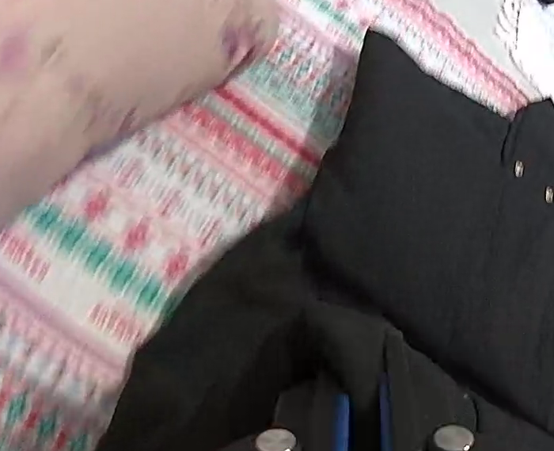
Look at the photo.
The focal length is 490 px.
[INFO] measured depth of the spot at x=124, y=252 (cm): 24.8
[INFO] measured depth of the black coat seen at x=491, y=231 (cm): 33.1
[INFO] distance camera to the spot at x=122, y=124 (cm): 20.7
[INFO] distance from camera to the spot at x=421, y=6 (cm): 49.5
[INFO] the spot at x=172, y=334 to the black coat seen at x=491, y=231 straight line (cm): 23.4
